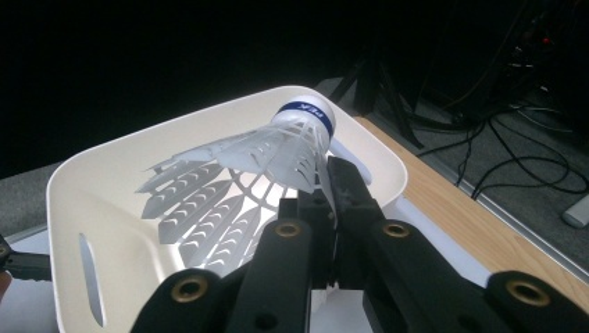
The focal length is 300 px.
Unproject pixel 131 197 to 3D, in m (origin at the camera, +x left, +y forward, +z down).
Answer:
(0.171, 0.316, 0.033)

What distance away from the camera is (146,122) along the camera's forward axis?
125.7 cm

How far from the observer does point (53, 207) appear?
0.737ft

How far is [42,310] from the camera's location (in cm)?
30.9

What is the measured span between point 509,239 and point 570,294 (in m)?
0.079

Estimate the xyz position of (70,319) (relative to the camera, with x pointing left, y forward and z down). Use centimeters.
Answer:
(12.7, 17.0, 8.7)

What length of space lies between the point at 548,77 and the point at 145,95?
2.037 m

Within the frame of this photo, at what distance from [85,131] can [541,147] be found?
198.6 centimetres

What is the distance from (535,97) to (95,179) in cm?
214.7

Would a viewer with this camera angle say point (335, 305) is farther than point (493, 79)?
No

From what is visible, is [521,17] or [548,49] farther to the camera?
[548,49]

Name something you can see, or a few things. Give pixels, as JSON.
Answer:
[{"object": "held shuttlecock", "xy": [264, 160]}]

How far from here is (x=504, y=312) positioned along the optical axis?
5.2cm

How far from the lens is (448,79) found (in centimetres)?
132.5

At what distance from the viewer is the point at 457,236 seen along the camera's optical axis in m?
0.397

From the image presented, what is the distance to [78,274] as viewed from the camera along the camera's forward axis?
0.682 ft

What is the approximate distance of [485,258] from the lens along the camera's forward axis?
37.5 centimetres

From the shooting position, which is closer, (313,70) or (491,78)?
(491,78)
